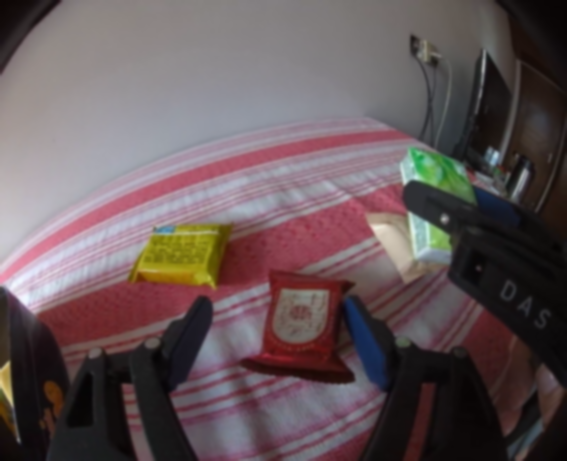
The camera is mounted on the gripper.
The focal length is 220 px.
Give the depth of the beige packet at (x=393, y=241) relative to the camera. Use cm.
15.9 cm
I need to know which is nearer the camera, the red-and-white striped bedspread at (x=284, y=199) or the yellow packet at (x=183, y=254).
the yellow packet
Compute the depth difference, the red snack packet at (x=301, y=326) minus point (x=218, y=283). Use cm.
-5.7 cm
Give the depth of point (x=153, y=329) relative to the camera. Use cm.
13.2 cm
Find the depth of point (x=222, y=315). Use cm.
14.0 cm
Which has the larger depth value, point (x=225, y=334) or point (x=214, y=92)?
point (x=214, y=92)
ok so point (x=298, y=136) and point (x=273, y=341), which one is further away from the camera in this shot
point (x=298, y=136)
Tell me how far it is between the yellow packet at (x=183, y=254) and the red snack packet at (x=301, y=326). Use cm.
10.5 cm
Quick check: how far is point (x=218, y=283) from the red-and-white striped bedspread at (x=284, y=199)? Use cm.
11.3 cm
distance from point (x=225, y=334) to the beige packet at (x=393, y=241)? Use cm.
14.6 cm
